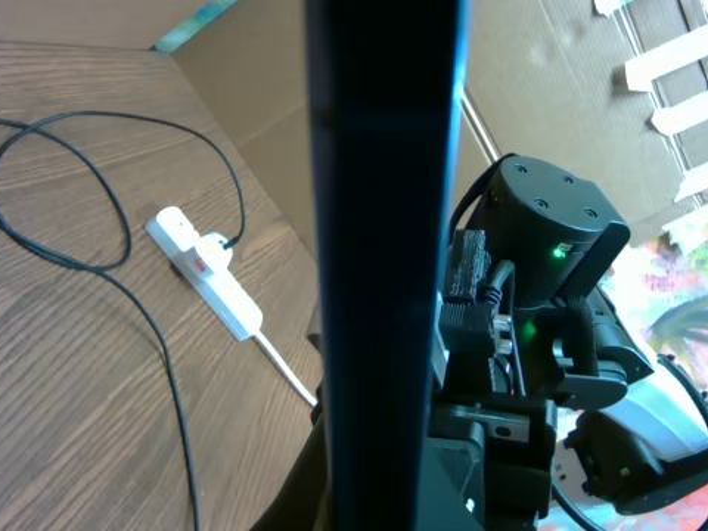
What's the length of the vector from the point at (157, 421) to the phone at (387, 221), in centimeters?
52.5 cm
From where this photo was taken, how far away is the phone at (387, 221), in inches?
1.8 in
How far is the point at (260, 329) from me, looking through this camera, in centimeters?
73.8 cm
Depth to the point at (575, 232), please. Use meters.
0.206 m
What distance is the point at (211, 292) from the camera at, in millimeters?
655 mm
